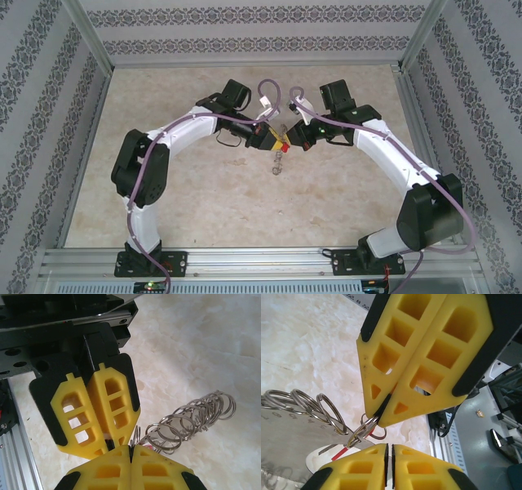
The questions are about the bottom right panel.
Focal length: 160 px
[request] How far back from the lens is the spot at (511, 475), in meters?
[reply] 0.521
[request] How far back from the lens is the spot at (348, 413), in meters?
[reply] 0.282
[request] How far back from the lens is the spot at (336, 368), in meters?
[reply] 0.312
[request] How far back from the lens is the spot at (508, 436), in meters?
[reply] 0.722
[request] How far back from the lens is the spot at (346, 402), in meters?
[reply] 0.289
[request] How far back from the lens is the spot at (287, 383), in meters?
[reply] 0.241
